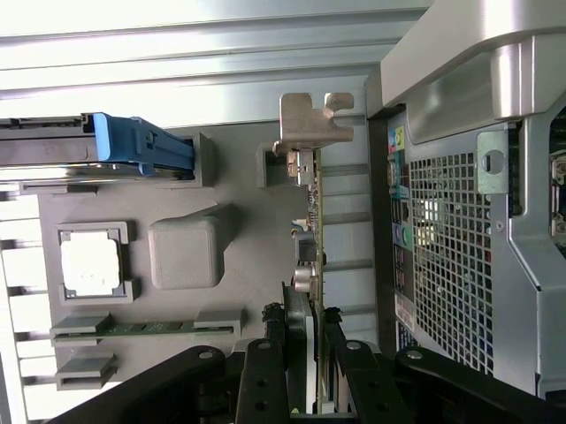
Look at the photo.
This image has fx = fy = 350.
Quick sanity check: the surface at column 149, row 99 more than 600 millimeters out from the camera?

No.

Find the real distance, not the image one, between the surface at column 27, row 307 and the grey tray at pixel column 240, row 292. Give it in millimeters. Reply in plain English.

The surface at column 27, row 307 and the grey tray at pixel column 240, row 292 are 182 millimeters apart.

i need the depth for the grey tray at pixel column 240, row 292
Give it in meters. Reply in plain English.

The distance from the camera to the grey tray at pixel column 240, row 292 is 0.289 meters.

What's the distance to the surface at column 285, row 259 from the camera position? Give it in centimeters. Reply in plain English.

Relative to the camera, the surface at column 285, row 259 sits at a depth of 28.7 centimeters.

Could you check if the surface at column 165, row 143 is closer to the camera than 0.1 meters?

No.

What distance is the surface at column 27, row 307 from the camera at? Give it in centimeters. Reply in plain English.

The depth of the surface at column 27, row 307 is 29.3 centimeters.

